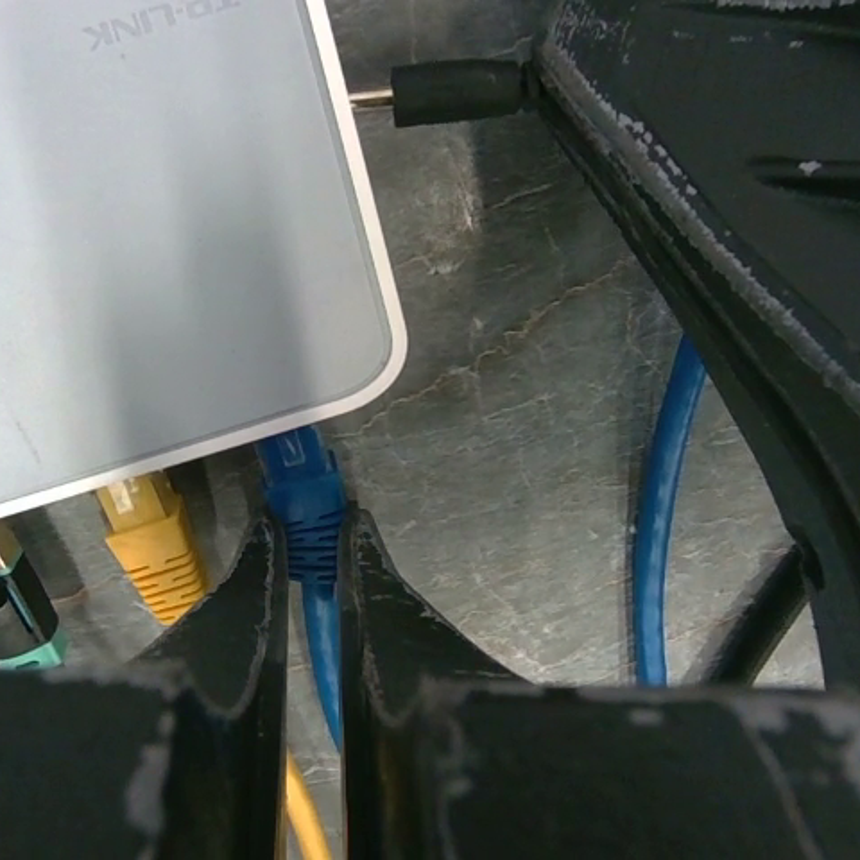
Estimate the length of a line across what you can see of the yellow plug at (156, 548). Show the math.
True size ≈ 1.3 cm
Edge pixels: (118, 561), (191, 537)
Size in the image = √((191 - 118)² + (561 - 537)²) = 77 px
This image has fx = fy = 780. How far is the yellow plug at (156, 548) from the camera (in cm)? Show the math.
Depth = focal length · true size / size in the image = 780 · 1.3 / 77 = 13.2 cm
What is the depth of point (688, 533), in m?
0.163
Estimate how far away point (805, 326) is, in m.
0.082
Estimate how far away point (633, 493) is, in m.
0.158
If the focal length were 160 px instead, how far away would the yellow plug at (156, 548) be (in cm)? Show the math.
Depth = focal length · true size / size in the image = 160 · 1.3 / 77 = 2.7 cm
